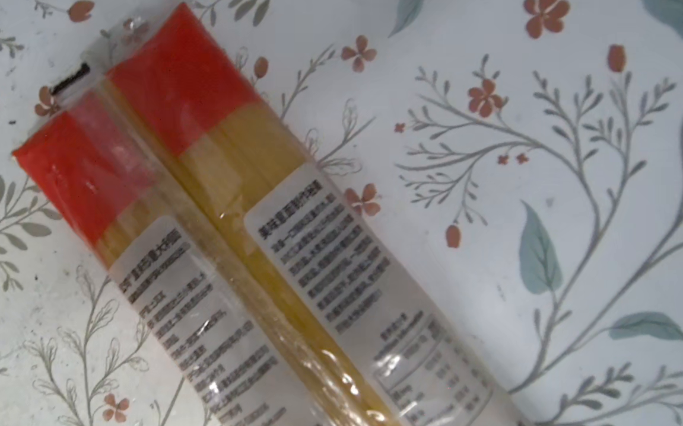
the red-ended bag at [242, 226] distance from viewpoint:
5.1 inches
point [130, 19] distance from viewpoint:
6.1 inches
point [359, 180] distance from viewpoint:
6.5 inches
point [426, 257] distance from viewpoint:
6.6 inches
point [393, 43] distance from viewpoint:
6.7 inches
